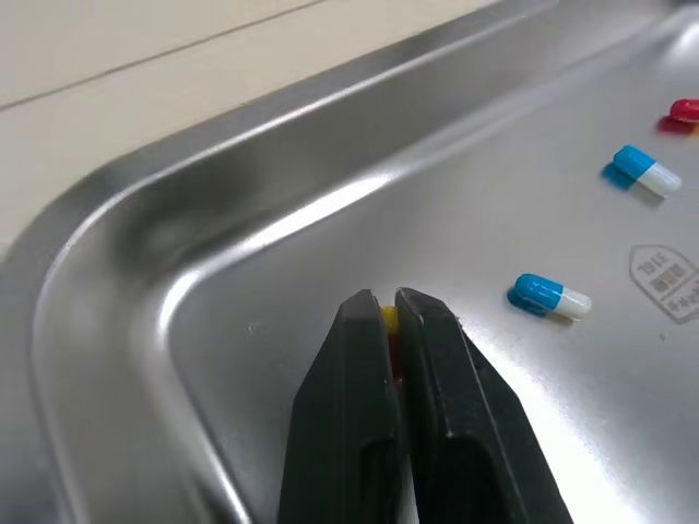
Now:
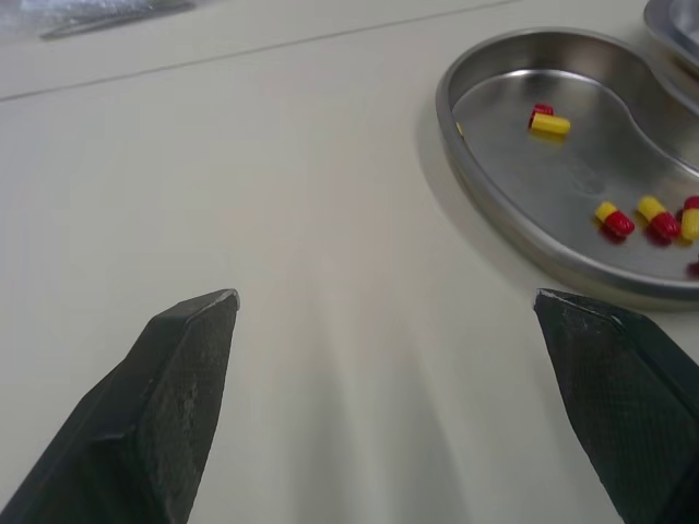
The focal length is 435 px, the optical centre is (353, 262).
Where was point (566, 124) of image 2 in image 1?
out of view
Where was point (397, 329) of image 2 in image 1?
out of view
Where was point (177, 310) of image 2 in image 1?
on the gripper
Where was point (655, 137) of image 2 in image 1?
out of view
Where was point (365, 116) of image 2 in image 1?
out of view
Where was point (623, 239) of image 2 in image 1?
out of view
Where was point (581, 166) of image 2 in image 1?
out of view
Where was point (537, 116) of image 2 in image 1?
out of view
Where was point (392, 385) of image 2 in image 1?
out of view
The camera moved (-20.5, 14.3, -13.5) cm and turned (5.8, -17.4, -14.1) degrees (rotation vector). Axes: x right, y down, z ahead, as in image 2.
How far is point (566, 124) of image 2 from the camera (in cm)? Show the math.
In image 1: out of view, so can't triangulate
Depth ≈ 21.7 cm
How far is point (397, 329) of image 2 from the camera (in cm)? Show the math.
In image 1: out of view, so can't triangulate
Depth ≈ 16.4 cm
